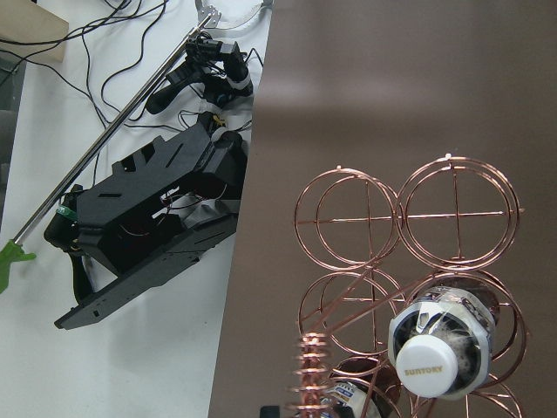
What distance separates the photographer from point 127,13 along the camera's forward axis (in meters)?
0.858

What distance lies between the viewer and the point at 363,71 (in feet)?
1.820

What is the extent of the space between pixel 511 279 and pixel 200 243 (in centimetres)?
43.6

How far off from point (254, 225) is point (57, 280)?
542mm

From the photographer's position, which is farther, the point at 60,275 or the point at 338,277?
the point at 60,275

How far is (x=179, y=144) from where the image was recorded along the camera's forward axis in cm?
65.0

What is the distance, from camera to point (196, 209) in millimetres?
732

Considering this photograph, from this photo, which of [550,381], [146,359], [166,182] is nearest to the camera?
[550,381]

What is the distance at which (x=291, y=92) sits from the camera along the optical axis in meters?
0.590

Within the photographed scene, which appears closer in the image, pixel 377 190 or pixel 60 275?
pixel 377 190

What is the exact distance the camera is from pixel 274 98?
599mm

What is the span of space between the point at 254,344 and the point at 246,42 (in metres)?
0.522

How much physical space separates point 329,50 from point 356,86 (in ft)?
0.228

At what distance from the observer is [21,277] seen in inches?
36.36

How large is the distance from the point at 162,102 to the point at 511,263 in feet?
2.088

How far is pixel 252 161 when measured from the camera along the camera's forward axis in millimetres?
606

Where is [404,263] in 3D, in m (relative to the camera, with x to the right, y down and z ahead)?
(0.160, 0.070, 0.517)

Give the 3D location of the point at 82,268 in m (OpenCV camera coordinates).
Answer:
(-0.405, 0.123, 0.836)

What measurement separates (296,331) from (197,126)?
0.356 metres

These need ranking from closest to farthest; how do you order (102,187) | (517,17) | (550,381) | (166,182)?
(550,381)
(517,17)
(166,182)
(102,187)

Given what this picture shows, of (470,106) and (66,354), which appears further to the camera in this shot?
(66,354)

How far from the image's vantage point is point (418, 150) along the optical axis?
1.707 ft

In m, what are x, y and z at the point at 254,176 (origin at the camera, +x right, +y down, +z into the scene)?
(-0.036, -0.048, 0.603)
